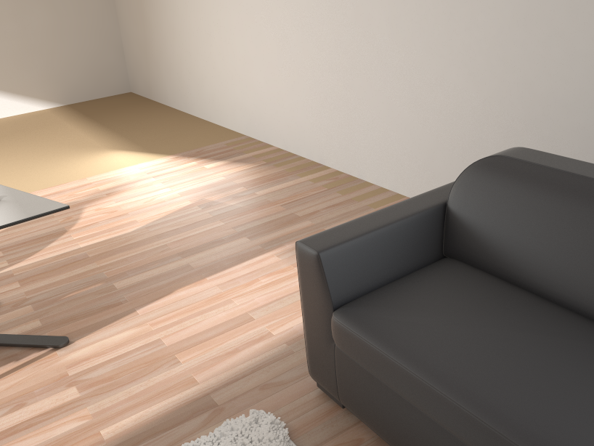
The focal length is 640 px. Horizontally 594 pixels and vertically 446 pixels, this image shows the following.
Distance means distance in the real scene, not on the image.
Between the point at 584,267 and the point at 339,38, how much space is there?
9.23 ft

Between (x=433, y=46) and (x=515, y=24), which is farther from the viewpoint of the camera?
(x=433, y=46)

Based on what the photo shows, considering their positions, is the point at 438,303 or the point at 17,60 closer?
the point at 438,303

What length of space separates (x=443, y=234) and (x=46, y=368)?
5.97 ft

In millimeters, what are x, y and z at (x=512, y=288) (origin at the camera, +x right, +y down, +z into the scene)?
(744, 222, 2234)

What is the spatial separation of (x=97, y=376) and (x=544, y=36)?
2.59m

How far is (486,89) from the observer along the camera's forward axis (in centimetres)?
343

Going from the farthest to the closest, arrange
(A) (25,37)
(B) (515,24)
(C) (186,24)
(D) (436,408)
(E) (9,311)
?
1. (A) (25,37)
2. (C) (186,24)
3. (E) (9,311)
4. (B) (515,24)
5. (D) (436,408)

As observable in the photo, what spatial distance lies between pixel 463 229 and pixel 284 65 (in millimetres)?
3049

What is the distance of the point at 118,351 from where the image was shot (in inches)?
117

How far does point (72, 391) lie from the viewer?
275cm

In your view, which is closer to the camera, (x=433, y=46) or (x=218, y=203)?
(x=433, y=46)

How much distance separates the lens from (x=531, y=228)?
220 centimetres

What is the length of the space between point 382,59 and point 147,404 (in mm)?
2557

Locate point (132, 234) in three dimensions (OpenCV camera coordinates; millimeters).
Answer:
(-1059, 68, 4164)

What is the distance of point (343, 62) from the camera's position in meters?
4.43

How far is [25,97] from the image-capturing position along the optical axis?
7822 millimetres

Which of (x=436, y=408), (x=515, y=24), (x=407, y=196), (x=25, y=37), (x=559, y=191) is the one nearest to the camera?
(x=436, y=408)

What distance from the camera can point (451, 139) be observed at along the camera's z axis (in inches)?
149

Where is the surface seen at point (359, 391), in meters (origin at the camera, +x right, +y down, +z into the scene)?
(0.22, 0.58, 2.27)

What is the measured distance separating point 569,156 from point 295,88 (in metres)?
2.48

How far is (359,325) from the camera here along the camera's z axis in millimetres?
2147

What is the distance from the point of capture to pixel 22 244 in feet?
13.7
